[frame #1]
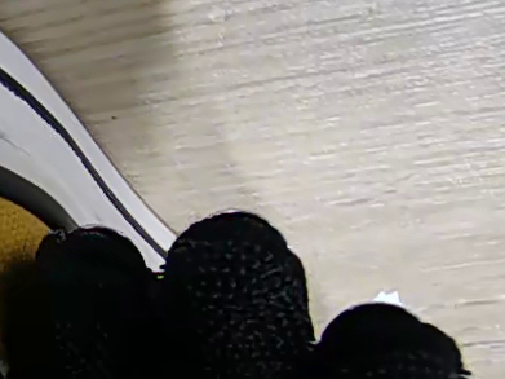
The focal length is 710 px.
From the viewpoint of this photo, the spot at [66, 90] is 0.123m away.
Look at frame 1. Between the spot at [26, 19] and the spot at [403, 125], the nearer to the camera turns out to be the spot at [26, 19].
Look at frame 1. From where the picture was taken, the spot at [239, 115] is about 0.138m away.
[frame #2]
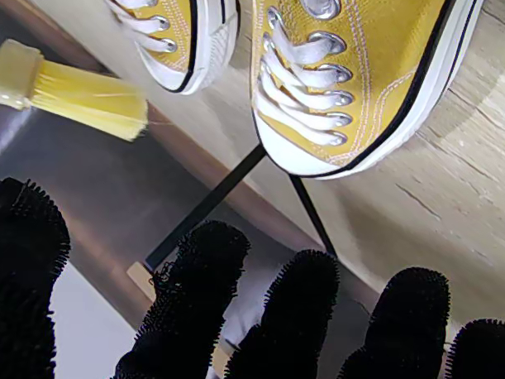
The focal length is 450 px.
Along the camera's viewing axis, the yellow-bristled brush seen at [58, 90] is 0.233m out.
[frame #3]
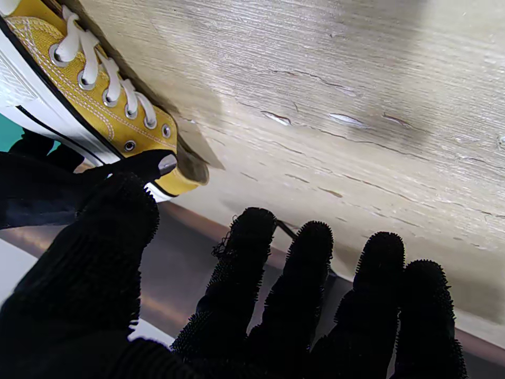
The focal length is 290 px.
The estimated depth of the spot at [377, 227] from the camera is 0.241m.
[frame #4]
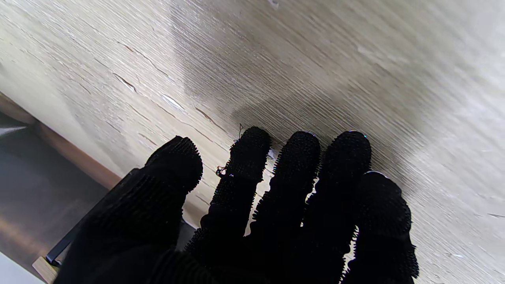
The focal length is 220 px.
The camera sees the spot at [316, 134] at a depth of 0.096m.
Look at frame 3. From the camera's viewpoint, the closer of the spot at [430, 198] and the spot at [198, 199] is the spot at [430, 198].
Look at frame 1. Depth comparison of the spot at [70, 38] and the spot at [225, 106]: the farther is the spot at [225, 106].
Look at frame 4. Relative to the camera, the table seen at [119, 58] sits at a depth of 0.131m.
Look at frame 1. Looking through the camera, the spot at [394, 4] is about 0.124m away.
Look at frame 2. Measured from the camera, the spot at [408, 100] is 0.176m away.
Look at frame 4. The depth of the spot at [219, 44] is 0.088m.
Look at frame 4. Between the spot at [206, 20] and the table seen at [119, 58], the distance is 0.080m.
